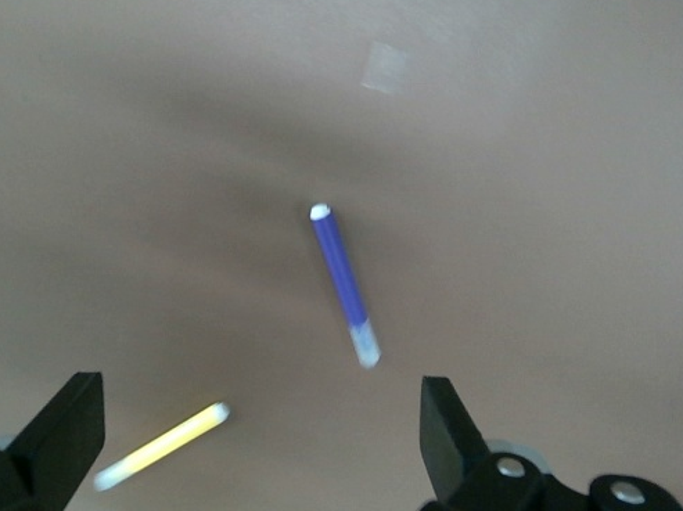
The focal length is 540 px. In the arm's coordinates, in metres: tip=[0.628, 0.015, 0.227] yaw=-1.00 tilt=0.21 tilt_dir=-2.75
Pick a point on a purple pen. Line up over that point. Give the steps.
Purple pen: pixel (326, 227)
Going straight down, the gripper lands at: (295, 177)
Error right in the picture ~ 0.021 m
Error up in the picture ~ -0.035 m
Picture right, in the arm's axes = (cos(yaw), sin(yaw)) = (cos(-1.00), sin(-1.00)) = (0.540, -0.841)
Picture up, in the arm's axes = (-sin(yaw), cos(yaw)) = (0.841, 0.540)
Move = error right * picture right + error up * picture up = 0.021 * (0.540, -0.841) + (-0.035) * (0.841, 0.540) = (-0.018, -0.037) m
New position = tip + move = (0.628, 0.015) + (-0.018, -0.037) = (0.610, -0.022) m
Distance to move = sqrt((-0.018)**2 + (-0.037)**2) = 0.041 m
Already lined up (within 0.02 m)? 0.041 >= 0.02, so no
